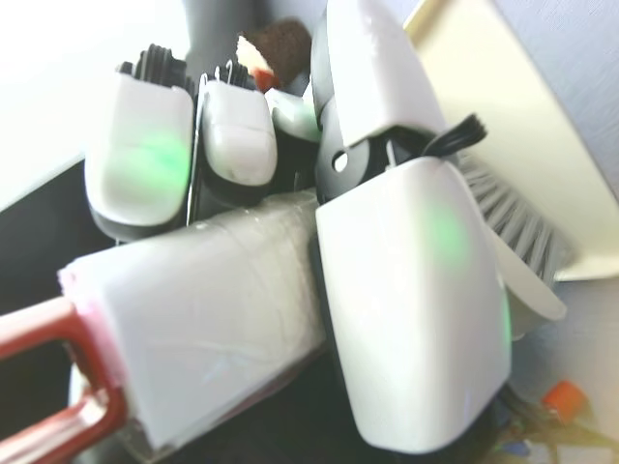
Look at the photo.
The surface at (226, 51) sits 35.4 centimeters from the camera.
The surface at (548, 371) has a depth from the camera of 31.1 centimeters.
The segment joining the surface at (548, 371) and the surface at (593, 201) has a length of 24.1 centimeters.
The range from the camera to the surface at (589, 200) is 15.8 centimeters.
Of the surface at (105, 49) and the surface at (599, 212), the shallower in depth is the surface at (599, 212).
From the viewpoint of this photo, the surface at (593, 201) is 15.7 centimeters away.
